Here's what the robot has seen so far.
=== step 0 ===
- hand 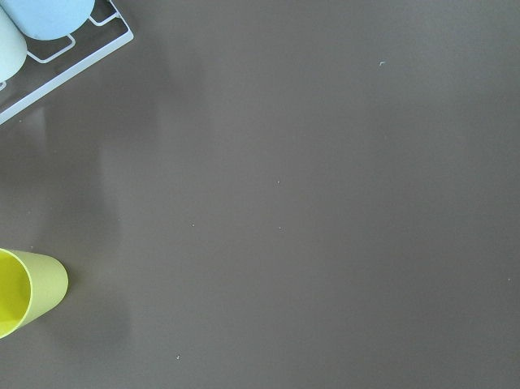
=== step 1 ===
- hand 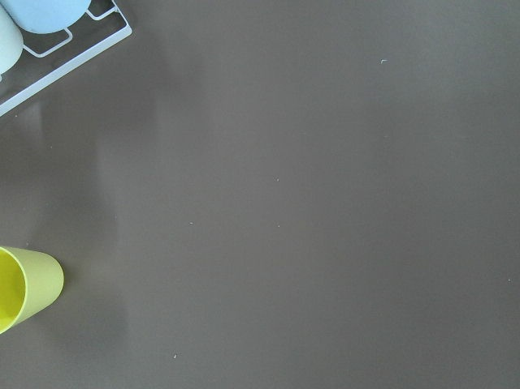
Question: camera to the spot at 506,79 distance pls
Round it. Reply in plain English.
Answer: In this image, the depth of the spot at 506,79 is roughly 42 cm.

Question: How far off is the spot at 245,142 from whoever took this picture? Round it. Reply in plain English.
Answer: The scene depth at the spot at 245,142 is 40 cm.

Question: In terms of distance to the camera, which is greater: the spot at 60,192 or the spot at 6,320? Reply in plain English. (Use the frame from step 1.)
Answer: From the camera's viewpoint, the farther of the spot at 60,192 and the spot at 6,320 is the spot at 60,192.

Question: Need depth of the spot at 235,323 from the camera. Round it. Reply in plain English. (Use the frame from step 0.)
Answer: The spot at 235,323 has a depth from the camera of 39 cm.

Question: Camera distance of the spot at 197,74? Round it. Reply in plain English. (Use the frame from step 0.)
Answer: The distance between the lens and the spot at 197,74 is 42 cm.

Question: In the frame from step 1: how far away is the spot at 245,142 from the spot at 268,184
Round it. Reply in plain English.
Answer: The vector from the spot at 268,184 to the spot at 245,142 has a length of 5 cm.

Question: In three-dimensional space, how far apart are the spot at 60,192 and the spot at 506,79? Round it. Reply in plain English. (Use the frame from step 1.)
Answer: Straight-line distance, the spot at 60,192 to the spot at 506,79: 50 cm.

